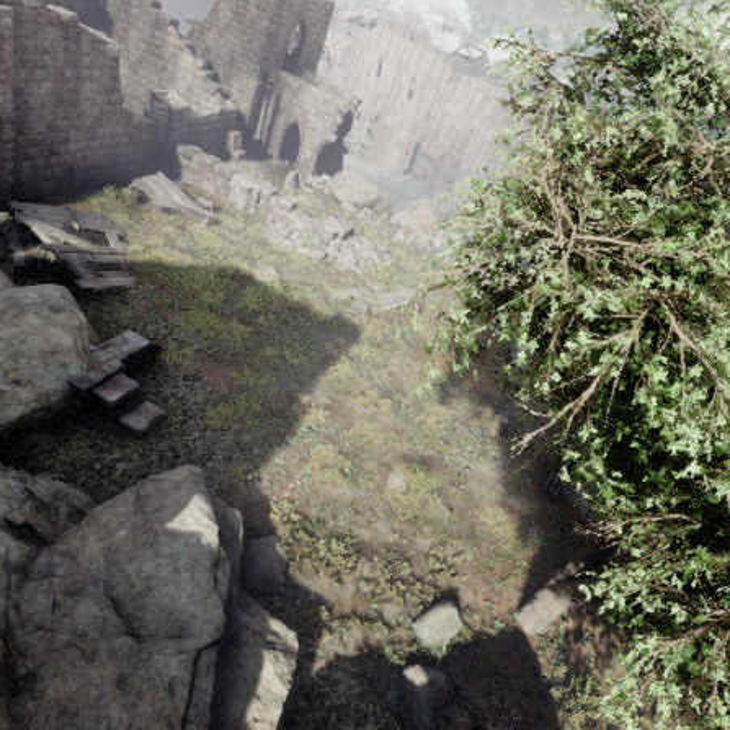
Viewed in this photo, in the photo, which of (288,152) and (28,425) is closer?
(28,425)

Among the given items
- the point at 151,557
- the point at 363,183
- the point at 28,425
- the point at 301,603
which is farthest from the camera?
the point at 363,183

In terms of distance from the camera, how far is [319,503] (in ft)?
40.9

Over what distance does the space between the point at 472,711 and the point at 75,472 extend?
8.97m

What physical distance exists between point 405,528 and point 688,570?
8.69 metres

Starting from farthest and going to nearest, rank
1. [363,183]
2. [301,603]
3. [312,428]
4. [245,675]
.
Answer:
[363,183], [312,428], [301,603], [245,675]

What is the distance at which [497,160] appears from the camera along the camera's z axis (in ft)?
175

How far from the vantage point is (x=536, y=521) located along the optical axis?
13.8 m

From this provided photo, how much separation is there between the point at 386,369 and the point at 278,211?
11.5 meters

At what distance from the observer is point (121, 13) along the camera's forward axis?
1098 inches

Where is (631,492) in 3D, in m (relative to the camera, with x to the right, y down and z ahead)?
(3.20, 1.49, 6.38)

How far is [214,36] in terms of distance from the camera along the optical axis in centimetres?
3165

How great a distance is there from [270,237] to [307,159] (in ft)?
41.5

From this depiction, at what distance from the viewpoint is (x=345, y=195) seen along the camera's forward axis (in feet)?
96.7

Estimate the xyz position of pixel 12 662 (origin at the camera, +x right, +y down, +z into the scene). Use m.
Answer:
(-4.27, 3.55, 6.87)

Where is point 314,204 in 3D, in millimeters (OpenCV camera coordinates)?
(-2747, -8853, 27855)

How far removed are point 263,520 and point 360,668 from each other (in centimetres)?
340

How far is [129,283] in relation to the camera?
17.3m

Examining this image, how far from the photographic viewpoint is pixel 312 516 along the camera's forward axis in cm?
1214

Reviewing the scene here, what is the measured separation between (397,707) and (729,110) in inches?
407

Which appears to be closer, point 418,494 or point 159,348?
point 418,494

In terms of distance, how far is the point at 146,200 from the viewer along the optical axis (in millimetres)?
22864

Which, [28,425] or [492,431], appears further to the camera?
[492,431]
